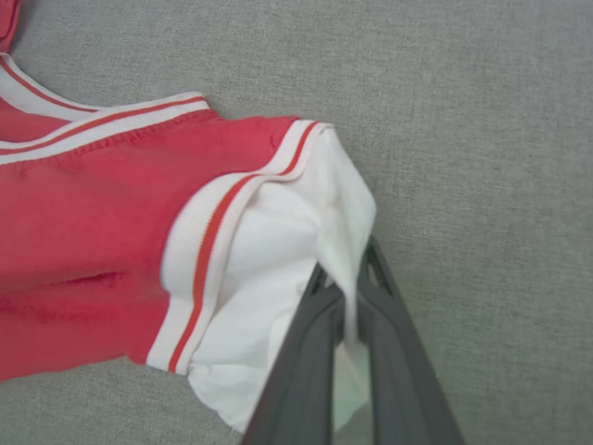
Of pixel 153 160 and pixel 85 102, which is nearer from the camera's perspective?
pixel 153 160

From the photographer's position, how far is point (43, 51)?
237mm

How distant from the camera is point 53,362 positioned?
0.178 metres

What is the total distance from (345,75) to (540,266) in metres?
0.142

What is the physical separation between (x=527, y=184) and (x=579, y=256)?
0.042 metres

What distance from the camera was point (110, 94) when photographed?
0.704 feet

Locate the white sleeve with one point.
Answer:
(263, 255)

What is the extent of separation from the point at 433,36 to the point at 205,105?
0.439 feet

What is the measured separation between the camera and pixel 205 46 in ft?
0.695

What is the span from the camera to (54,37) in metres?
0.239

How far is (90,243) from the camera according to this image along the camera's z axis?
144 mm

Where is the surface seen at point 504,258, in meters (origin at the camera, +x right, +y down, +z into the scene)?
(0.099, 0.017, 0.150)

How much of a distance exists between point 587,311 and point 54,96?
1.023ft

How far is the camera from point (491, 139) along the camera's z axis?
16.4 centimetres

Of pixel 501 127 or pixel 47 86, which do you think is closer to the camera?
pixel 501 127

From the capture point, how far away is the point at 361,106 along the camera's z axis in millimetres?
182

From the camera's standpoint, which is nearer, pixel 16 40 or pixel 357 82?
pixel 357 82

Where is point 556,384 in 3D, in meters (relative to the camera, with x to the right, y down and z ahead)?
(0.114, 0.072, 0.134)
